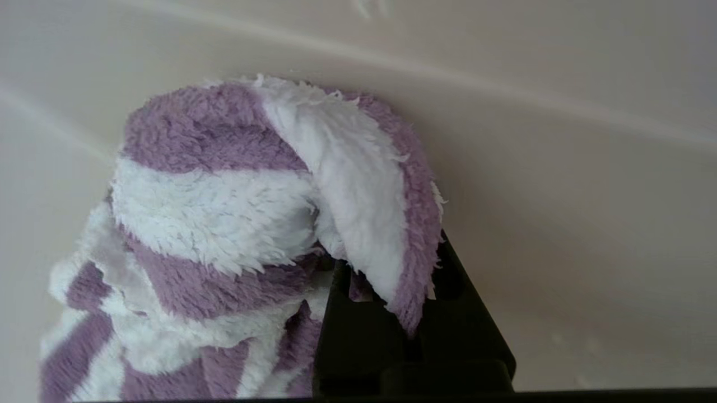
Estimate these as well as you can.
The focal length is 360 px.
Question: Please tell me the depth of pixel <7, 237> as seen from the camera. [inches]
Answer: 8.4

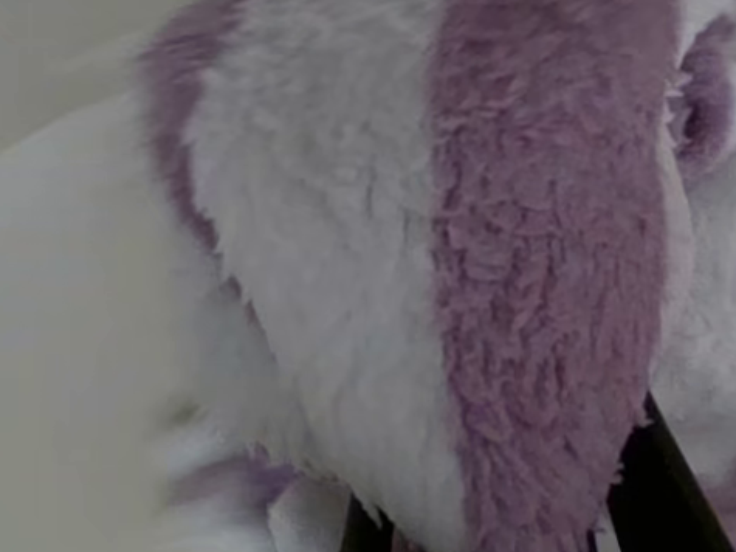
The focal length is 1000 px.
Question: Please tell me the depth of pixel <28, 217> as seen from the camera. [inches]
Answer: 8.5

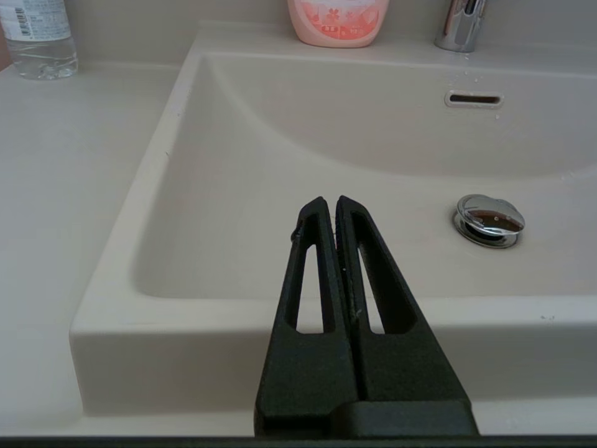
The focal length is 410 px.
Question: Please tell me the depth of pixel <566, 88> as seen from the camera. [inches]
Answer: 17.2

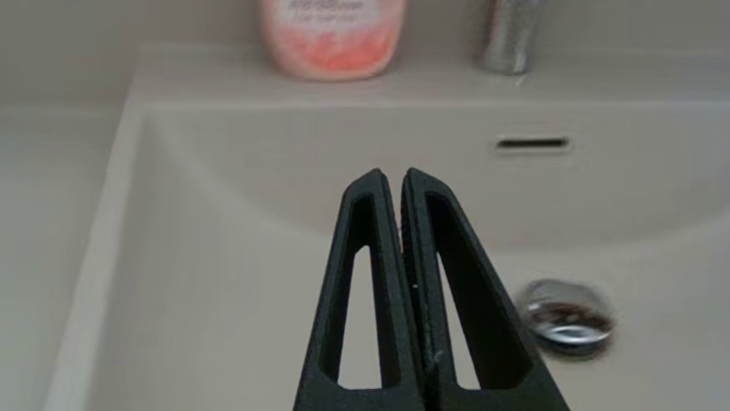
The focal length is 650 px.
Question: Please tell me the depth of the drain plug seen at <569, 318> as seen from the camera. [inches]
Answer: 18.0

